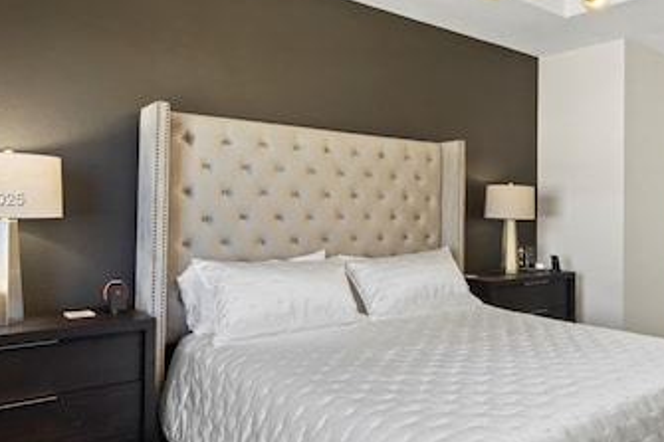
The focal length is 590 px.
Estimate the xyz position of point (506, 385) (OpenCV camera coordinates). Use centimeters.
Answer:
(57, 53, 187)

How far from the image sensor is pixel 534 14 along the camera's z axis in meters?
3.75

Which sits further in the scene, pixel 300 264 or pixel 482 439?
pixel 300 264

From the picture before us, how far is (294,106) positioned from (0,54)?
1.41 metres

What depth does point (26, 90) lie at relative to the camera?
2.72 meters

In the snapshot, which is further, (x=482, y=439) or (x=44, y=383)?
(x=44, y=383)

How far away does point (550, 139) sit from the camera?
466 cm

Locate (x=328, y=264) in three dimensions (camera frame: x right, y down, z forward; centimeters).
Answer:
(-1, 22, 303)

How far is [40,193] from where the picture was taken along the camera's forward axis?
2.40m

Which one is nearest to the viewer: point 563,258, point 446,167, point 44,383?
point 44,383

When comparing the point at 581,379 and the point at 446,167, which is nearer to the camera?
the point at 581,379

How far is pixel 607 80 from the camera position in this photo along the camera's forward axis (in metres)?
4.26

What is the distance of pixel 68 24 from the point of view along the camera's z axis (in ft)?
9.16

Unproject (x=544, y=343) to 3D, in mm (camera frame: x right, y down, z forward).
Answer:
(899, 517, 2407)

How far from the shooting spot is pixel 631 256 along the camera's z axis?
4.25 m

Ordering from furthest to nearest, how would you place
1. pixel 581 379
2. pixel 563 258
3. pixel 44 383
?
pixel 563 258
pixel 44 383
pixel 581 379

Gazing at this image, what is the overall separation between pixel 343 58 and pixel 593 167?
2.16m

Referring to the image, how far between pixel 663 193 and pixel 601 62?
48.7 inches

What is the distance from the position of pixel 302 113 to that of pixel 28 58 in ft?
4.49

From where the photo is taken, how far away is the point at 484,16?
152 inches

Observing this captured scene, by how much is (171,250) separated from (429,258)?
1406 mm

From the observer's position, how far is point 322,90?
3.55 metres

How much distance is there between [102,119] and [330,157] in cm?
117
